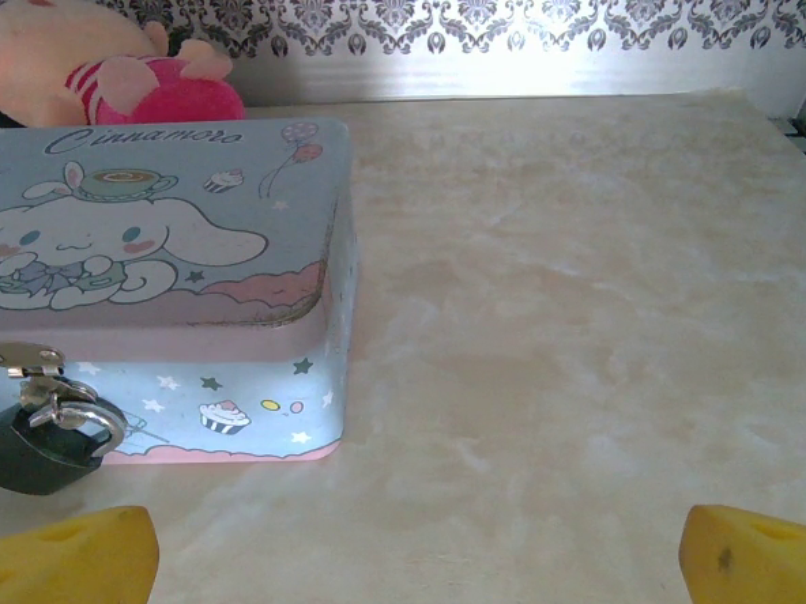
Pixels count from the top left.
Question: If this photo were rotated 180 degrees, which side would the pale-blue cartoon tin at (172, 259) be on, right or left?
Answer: Right.

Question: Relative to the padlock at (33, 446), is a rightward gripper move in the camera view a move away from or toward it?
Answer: Away from.

